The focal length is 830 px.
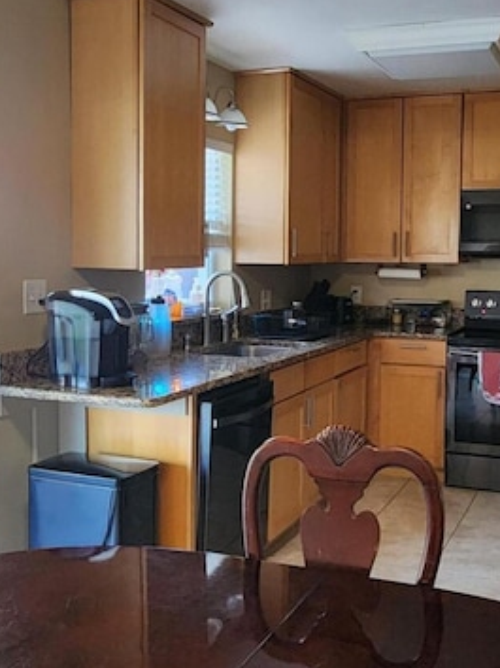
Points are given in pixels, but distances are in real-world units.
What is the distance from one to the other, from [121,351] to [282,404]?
0.98 m

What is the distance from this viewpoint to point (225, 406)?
3.17 metres

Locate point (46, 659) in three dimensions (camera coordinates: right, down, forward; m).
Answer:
(-0.32, 0.51, 1.36)

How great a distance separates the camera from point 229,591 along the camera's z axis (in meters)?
1.62

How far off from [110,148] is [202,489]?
4.39 feet

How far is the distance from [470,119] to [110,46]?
261 centimetres

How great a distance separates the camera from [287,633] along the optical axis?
4.70ft

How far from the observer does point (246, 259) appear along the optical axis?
467 cm

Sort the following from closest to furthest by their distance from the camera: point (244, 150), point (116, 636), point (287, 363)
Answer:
point (116, 636)
point (287, 363)
point (244, 150)

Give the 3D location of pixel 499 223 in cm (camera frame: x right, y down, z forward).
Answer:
(151, -67, 491)

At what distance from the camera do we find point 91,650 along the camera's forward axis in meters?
1.39

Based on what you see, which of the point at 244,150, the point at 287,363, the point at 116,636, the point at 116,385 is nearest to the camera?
the point at 116,636

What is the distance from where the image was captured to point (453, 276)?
5443 mm

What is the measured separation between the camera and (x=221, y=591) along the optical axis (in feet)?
5.33

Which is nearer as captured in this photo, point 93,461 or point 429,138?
point 93,461

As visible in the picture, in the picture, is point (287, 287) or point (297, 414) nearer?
point (297, 414)

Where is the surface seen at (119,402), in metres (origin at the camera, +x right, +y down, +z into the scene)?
(-0.43, 0.23, 2.84)

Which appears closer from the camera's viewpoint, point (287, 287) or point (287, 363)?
point (287, 363)

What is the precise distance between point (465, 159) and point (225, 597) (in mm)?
3985

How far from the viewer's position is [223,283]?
4782 millimetres

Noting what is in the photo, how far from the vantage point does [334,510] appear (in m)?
1.77

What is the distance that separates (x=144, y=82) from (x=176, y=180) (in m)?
0.44

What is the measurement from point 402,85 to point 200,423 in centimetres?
279
